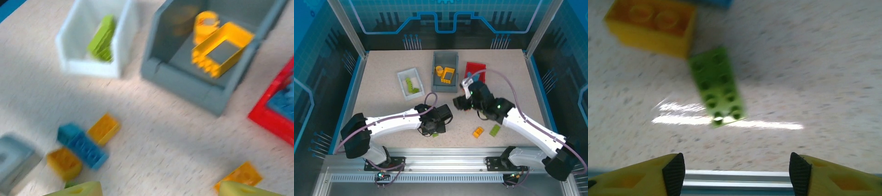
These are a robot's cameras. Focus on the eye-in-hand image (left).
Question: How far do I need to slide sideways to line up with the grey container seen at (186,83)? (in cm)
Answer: Right by 4.2 cm

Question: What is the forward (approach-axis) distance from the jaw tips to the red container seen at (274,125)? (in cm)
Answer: Approx. 17.5 cm

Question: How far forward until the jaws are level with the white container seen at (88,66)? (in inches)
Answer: Approx. 11.5 in

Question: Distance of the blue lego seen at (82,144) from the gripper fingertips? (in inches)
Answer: Approx. 10.2 in

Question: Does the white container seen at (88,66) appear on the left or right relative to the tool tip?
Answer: Left

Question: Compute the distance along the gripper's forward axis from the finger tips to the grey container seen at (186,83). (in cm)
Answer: Approx. 22.3 cm

